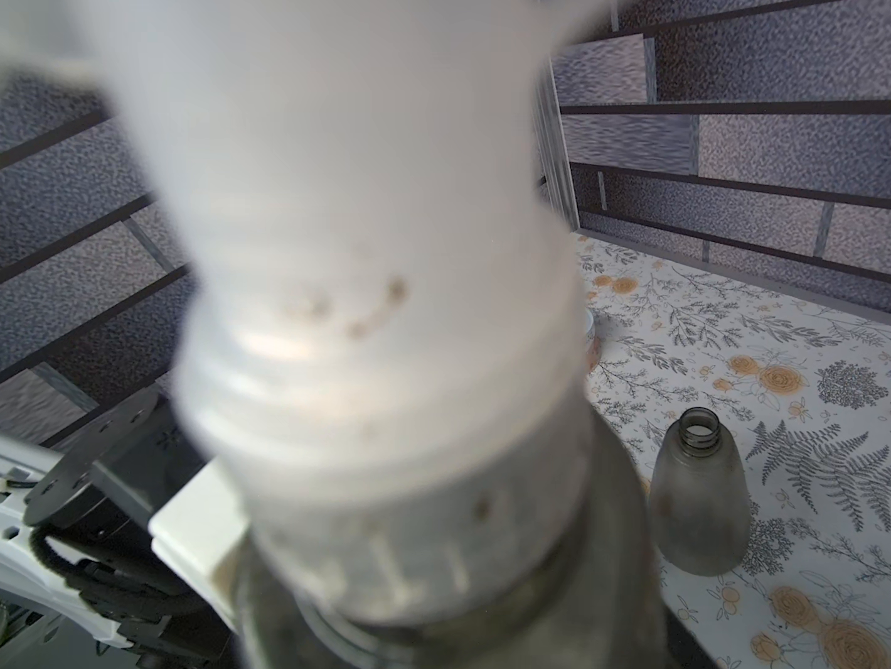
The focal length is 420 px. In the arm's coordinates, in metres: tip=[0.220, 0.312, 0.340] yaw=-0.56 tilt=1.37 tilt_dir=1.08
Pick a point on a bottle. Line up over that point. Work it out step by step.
Bottle: at (698, 485)
Going straight down, the gripper lands at: (479, 592)
Error right in the image ≈ 0.102 m
Error up in the image ≈ 0.142 m
Image right, in the arm's axes = (cos(yaw), sin(yaw)) = (cos(-0.56), sin(-0.56)) = (0.847, -0.531)
Image up, in the arm's axes = (-sin(yaw), cos(yaw)) = (0.531, 0.847)
Move = error right * image right + error up * image up = 0.102 * (0.847, -0.531) + 0.142 * (0.531, 0.847) = (0.162, 0.066) m
New position = tip + move = (0.220, 0.312) + (0.162, 0.066) = (0.382, 0.378) m
Length of the move = sqrt(0.162^2 + 0.066^2) = 0.175 m
Lined up before moving (within 0.02 m)? 0.175 >= 0.02, so no
